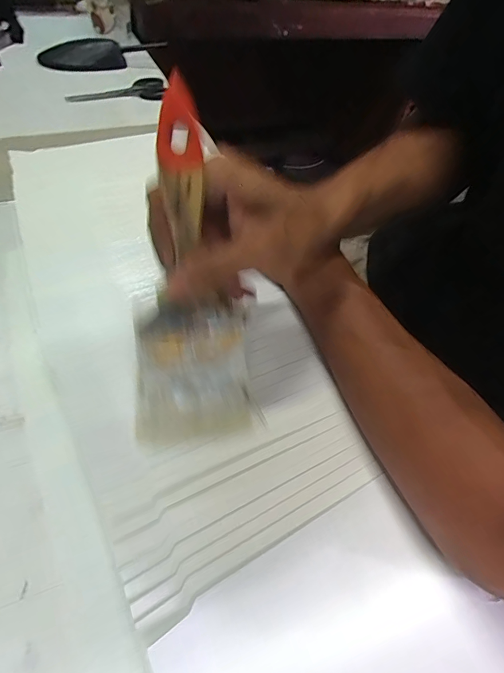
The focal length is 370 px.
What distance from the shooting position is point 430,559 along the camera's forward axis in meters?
0.235

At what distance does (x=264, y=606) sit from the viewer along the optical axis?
0.201 metres

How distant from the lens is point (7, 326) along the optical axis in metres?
0.314

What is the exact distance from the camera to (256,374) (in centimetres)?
29.2

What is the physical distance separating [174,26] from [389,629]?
37.87 inches

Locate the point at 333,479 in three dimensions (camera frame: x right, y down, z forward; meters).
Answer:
(0.055, 0.097, 0.252)

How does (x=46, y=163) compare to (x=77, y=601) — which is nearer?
(x=77, y=601)

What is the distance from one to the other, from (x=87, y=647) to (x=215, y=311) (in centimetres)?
19.8

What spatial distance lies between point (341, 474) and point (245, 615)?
10.2cm

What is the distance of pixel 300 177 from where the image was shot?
131.0 centimetres

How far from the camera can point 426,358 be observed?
250 millimetres

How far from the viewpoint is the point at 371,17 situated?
88.0 cm

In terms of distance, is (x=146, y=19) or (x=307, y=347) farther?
(x=146, y=19)

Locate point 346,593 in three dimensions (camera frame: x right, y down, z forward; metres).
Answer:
(0.055, 0.149, 0.216)

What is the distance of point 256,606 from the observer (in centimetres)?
20.0

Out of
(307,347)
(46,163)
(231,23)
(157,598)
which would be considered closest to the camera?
(157,598)

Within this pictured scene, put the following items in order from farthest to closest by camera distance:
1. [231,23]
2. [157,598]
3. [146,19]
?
[231,23] > [146,19] > [157,598]

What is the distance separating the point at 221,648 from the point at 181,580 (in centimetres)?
3.6

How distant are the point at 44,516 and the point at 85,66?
721 mm

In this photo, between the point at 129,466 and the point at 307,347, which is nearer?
the point at 129,466

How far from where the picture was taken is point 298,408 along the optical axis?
0.282m

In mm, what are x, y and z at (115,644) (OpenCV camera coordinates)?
(-73, 165, 199)

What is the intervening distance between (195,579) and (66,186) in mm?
391
